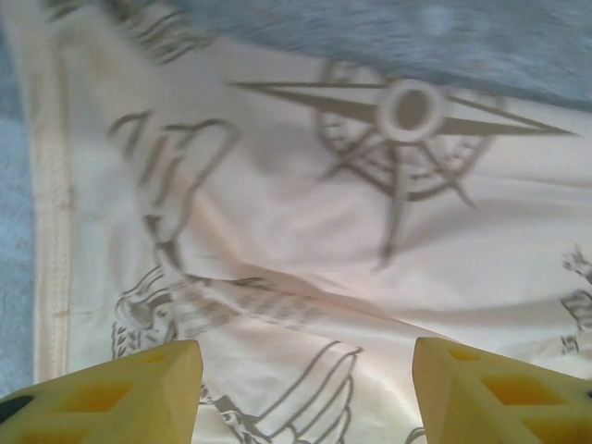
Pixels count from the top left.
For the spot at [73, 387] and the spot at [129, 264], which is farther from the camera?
spot at [129, 264]
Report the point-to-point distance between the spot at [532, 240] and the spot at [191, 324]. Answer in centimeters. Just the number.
16.2
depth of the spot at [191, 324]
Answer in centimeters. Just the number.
16.6
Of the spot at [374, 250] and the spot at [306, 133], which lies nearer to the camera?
spot at [306, 133]
